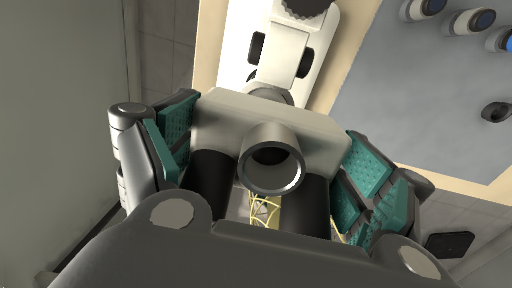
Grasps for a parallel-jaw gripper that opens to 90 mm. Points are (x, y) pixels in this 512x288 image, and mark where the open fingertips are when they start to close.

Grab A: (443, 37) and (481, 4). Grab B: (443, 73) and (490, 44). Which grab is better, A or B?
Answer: A

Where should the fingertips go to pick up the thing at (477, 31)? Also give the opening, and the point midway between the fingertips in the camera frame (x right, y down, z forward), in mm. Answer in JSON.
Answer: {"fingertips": [[454, 43], [469, 0]], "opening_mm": 55, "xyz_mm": [310, -182, 275]}

